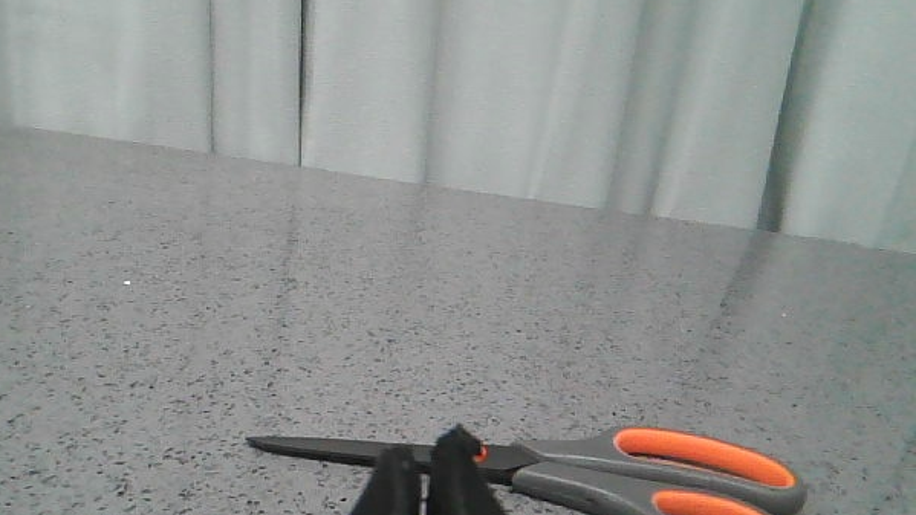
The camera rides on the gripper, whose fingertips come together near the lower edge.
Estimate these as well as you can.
the scissors at (646, 479) forward distance from tips along the gripper's axis	13.8 centimeters
left or right from the gripper to the scissors at (646, 479)	Right
